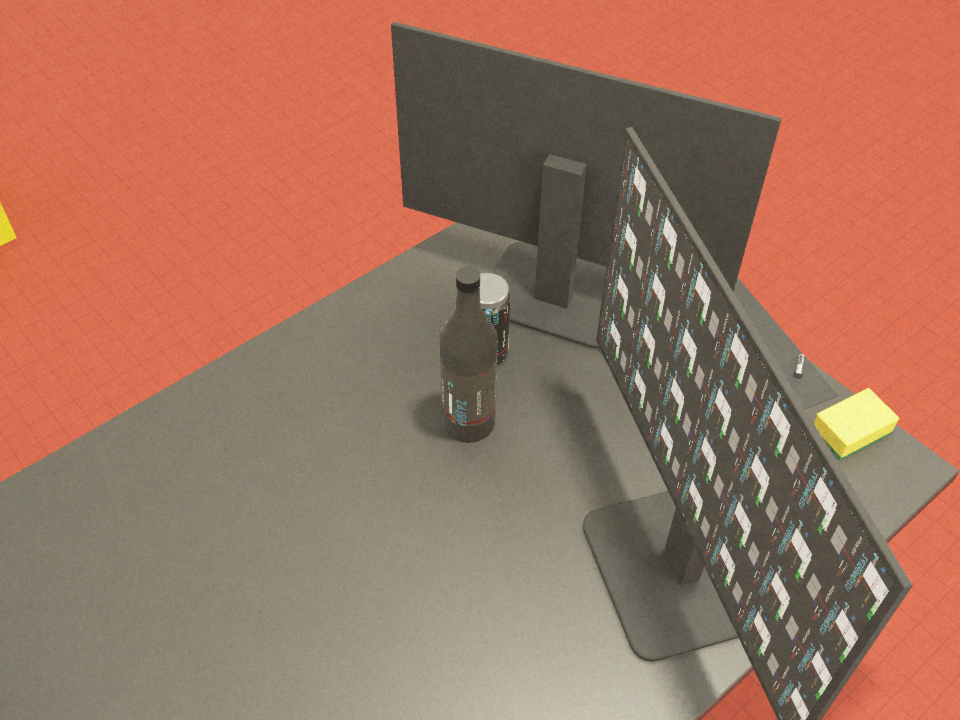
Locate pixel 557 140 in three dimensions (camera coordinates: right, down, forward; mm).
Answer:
(106, -301, 1440)

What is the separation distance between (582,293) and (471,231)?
234 millimetres

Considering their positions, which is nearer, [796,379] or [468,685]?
[468,685]

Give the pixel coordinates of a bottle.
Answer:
[468,364]

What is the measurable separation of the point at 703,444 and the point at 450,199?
648 millimetres

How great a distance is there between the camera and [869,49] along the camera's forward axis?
3.383 meters

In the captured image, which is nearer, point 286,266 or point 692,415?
point 692,415

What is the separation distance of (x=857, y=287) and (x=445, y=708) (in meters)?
1.877

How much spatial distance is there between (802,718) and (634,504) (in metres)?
0.425

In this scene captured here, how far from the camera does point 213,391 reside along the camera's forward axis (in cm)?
154.6

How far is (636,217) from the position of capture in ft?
3.877

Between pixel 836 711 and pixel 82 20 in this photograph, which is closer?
pixel 836 711

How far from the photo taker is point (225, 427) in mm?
1504

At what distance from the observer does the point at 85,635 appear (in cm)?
130.0

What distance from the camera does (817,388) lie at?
1554 millimetres

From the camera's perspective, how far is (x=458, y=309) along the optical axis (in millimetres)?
1316

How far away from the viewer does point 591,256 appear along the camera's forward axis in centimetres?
157.4

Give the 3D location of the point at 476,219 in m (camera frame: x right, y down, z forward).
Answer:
(-0.005, -0.216, 1.615)

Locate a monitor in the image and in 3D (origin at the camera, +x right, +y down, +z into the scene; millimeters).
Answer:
(562, 165), at (114, -268, 1445)
